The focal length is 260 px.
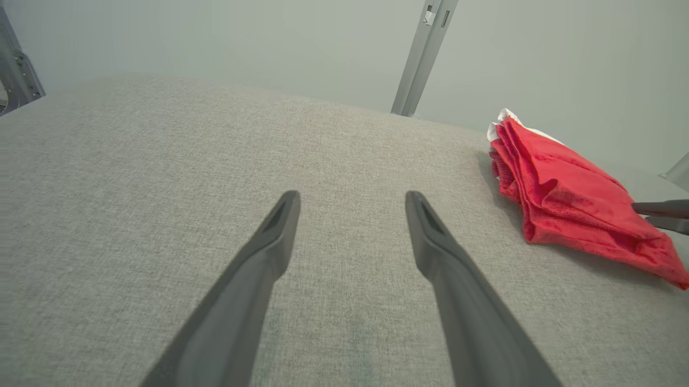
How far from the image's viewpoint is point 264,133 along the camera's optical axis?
10.85 inches

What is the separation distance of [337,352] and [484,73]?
29.28 inches

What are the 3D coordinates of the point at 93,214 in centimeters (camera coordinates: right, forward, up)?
(-16.9, 17.0, -2.0)

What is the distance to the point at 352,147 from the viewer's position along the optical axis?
0.287 meters

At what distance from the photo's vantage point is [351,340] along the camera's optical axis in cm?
14.4

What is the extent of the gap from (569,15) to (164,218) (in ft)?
2.828

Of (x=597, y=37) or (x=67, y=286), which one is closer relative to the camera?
(x=67, y=286)

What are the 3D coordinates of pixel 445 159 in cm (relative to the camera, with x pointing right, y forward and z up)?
(11.7, 30.3, 2.9)

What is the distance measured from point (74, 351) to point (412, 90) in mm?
739

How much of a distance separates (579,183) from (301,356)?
26.9 centimetres

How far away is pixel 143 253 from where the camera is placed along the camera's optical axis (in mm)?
156

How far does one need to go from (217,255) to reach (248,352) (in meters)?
0.116

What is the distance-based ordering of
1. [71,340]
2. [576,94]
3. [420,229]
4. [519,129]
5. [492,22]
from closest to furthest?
[420,229]
[71,340]
[519,129]
[492,22]
[576,94]

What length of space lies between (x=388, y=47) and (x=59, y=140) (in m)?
0.613

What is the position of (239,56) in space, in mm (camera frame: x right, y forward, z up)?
(-256, 636, 317)

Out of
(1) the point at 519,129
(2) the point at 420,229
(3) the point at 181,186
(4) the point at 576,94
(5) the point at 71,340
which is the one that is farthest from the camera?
(4) the point at 576,94

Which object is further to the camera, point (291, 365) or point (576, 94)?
point (576, 94)

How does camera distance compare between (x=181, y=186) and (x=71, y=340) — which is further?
(x=181, y=186)

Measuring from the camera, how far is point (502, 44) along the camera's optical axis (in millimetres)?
622

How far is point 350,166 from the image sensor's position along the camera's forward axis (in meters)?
0.258

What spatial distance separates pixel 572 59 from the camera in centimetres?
63.4

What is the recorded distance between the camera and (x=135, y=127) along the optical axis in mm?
249

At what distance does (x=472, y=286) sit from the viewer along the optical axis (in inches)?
2.55
